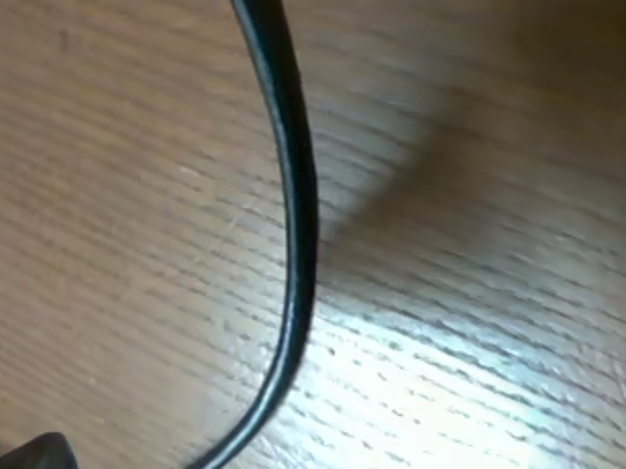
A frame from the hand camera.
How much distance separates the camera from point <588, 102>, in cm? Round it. 10 cm
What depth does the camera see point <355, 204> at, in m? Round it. 0.13 m
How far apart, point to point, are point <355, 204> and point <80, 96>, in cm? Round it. 7 cm
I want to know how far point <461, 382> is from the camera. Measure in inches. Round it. 5 in
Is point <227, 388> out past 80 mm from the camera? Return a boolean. True
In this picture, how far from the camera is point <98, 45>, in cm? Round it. 14 cm
